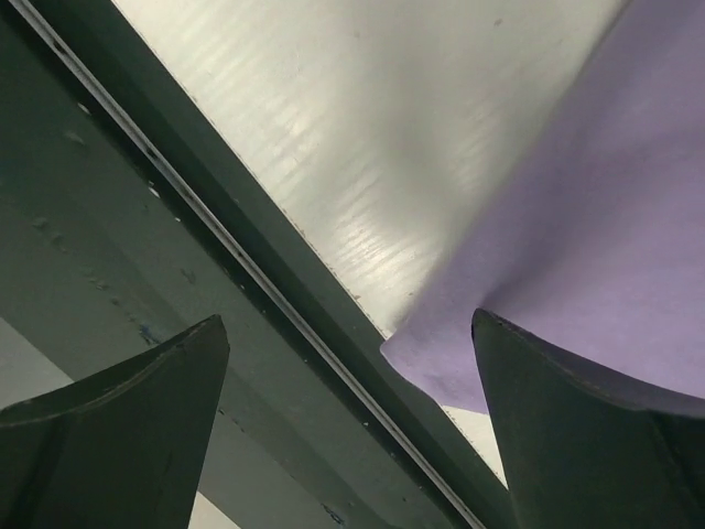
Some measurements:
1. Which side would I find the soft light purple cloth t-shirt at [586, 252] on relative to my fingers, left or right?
right
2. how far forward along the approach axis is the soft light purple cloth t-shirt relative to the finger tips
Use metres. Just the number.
0.028
